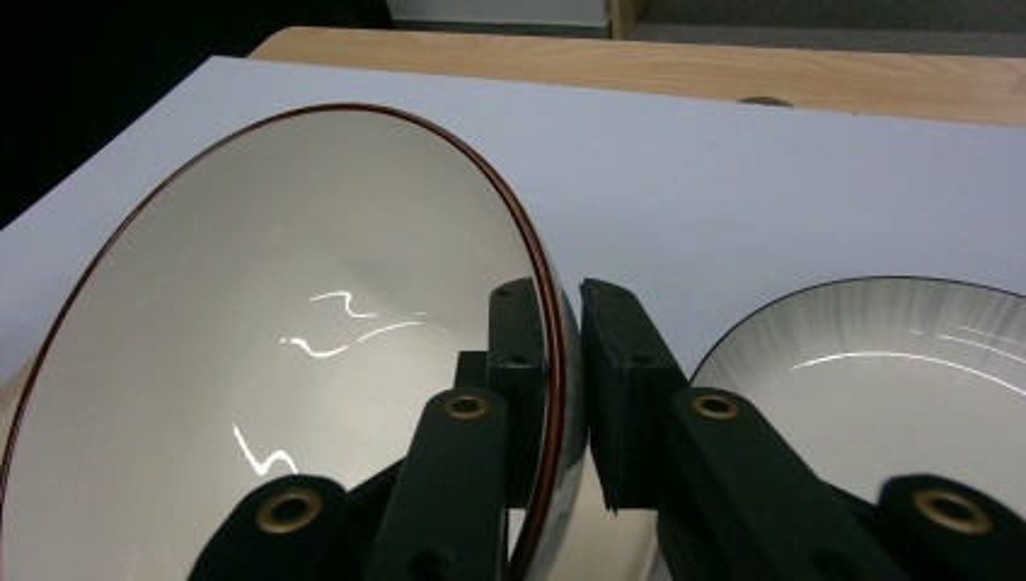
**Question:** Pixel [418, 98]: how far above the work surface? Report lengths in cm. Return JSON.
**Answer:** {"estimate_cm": 0.0}

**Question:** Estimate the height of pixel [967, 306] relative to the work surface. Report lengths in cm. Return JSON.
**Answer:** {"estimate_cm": 2.5}

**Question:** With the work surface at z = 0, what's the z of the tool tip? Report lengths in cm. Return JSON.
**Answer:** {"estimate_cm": 13.0}

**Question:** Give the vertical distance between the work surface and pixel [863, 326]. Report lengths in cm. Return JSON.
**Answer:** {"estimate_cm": 1.8}

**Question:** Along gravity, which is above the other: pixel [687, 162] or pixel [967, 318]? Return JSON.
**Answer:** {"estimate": "pixel [967, 318]"}

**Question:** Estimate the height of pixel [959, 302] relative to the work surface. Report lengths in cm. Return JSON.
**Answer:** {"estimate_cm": 2.6}

